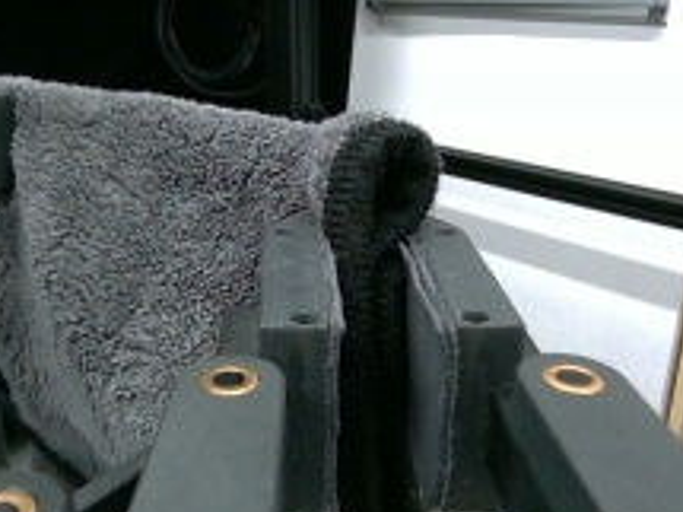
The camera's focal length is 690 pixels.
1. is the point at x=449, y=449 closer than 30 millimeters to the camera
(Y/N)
N
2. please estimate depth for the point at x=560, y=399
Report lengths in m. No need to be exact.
I'd say 0.07 meters.
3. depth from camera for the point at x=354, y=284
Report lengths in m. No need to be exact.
Close to 0.09 meters.
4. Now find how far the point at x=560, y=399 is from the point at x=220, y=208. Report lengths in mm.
Looks like 77 millimeters.
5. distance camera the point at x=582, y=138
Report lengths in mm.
1305 millimeters or so.
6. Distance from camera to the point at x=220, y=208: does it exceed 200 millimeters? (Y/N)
N
